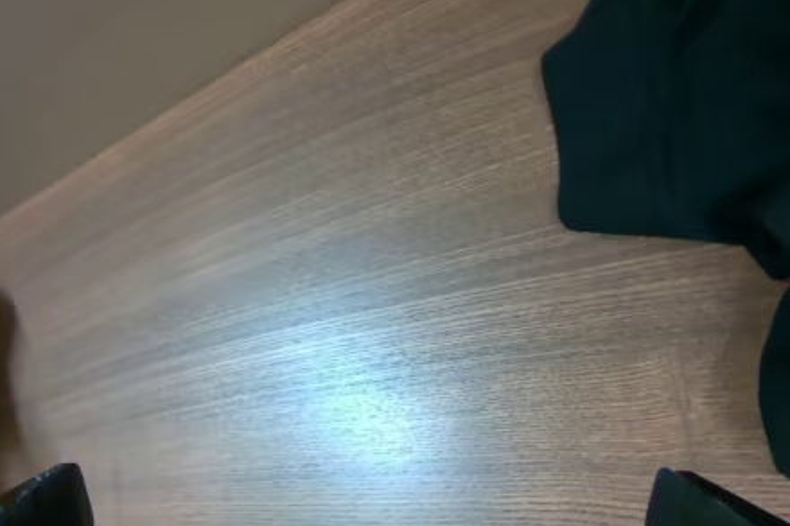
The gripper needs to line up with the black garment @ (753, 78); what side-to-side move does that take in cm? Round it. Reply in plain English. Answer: Looks like 15 cm right.
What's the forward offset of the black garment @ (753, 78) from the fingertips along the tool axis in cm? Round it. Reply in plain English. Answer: Estimated 18 cm.
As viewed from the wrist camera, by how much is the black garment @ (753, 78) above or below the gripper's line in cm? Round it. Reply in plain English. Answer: The black garment @ (753, 78) is 5 cm up.
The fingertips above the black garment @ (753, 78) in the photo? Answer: No.
